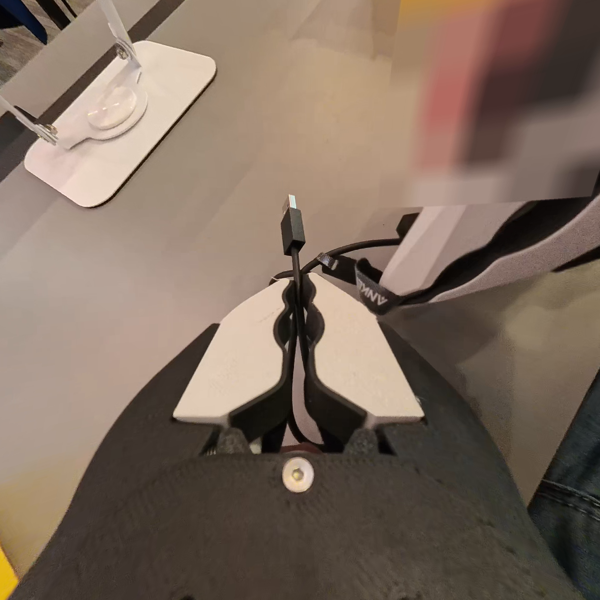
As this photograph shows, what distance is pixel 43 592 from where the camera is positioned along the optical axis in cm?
3.9

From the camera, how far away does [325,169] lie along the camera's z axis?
0.732ft

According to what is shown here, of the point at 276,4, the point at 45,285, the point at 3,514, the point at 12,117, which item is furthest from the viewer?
the point at 12,117

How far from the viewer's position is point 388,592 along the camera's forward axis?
3.6 centimetres

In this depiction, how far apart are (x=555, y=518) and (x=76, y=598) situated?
24.3 cm

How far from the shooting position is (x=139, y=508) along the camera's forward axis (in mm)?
45

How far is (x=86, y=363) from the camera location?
8.30 inches

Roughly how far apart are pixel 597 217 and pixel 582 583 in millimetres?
195

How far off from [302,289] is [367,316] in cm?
3.9

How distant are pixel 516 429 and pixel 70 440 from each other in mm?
306

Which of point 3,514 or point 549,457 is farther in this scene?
point 3,514

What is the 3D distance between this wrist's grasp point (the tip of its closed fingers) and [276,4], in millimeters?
389

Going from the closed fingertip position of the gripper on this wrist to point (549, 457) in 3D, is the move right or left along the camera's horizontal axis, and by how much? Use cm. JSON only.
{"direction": "right", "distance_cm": 13.7}

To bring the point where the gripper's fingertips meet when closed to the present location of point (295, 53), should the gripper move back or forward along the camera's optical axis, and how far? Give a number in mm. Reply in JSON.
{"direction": "forward", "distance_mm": 133}

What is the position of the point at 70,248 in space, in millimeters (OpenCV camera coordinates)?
(-232, -52, 254)

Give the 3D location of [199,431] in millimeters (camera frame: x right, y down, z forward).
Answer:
(-24, 31, 60)

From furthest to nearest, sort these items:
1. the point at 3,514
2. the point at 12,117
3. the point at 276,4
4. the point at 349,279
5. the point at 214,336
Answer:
1. the point at 12,117
2. the point at 276,4
3. the point at 3,514
4. the point at 349,279
5. the point at 214,336

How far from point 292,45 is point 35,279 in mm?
367

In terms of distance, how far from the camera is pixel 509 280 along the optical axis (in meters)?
0.101

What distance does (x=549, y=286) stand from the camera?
16.2 cm

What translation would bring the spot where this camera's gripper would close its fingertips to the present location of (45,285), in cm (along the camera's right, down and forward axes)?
(-24.8, -0.4, 10.3)

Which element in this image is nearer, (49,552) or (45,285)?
(49,552)

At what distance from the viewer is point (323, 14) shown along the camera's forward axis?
28.5cm

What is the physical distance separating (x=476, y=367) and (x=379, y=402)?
128 millimetres

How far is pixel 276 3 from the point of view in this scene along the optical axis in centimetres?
30.9

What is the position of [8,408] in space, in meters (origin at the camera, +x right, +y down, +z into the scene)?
(-0.245, 0.091, 0.212)

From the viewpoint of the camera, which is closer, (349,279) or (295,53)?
(349,279)
